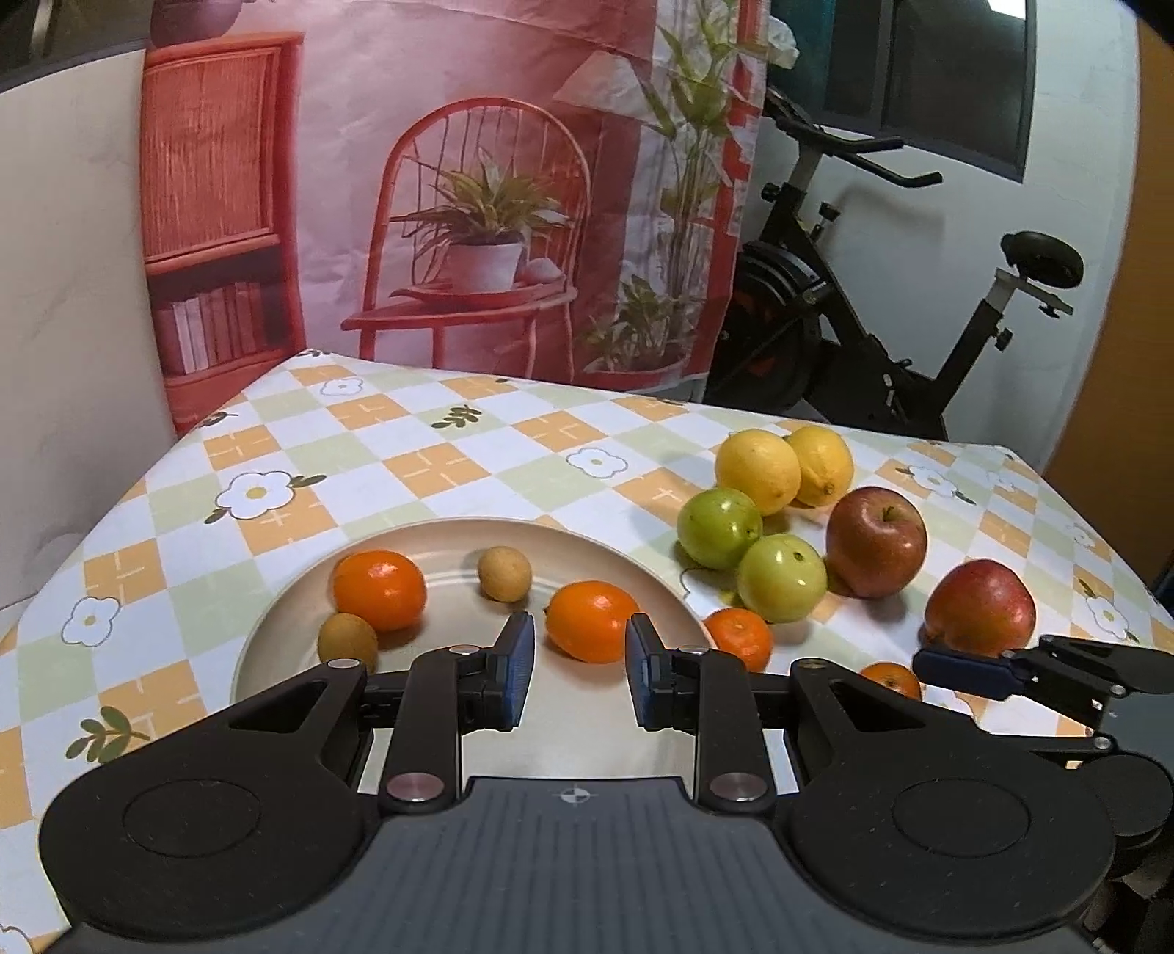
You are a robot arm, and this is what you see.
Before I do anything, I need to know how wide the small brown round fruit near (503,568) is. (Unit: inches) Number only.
1.0

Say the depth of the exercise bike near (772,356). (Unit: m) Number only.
1.382

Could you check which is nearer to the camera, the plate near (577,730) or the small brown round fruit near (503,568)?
plate

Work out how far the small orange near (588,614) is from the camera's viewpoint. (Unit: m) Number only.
0.227

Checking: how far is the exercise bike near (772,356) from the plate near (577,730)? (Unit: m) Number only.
1.363

